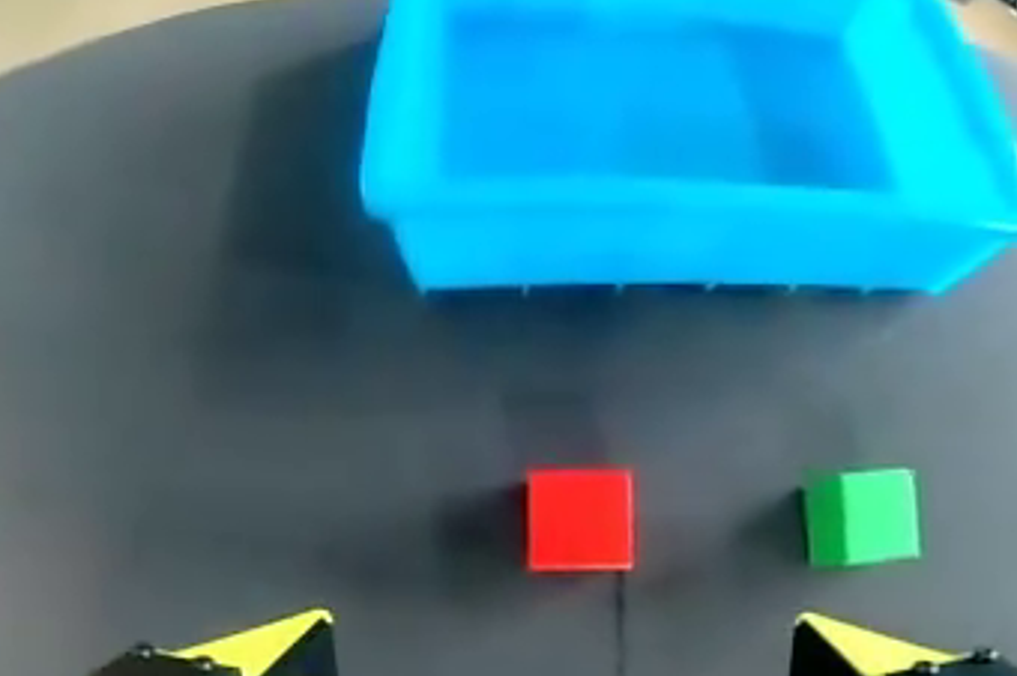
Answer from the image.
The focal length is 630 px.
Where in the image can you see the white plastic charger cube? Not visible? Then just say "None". None
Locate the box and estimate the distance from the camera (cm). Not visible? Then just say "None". 683,228, 18.5 centimeters
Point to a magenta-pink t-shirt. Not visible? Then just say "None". None
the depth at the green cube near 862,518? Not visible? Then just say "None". 18.1 centimeters
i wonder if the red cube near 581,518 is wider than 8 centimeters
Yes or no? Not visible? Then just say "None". No
